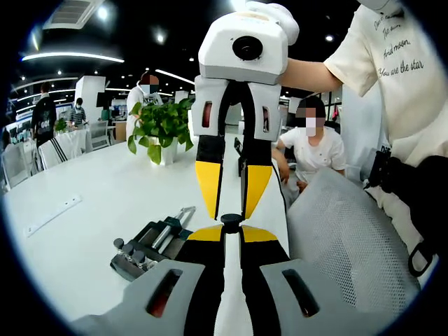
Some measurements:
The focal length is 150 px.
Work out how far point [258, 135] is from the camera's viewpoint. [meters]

0.125

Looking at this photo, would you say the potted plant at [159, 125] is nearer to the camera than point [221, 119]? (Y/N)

N

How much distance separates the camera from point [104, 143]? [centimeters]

203.6

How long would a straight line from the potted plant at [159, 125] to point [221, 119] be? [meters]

0.532

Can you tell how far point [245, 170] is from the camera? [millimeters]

123

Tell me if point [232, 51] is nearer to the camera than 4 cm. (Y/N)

N

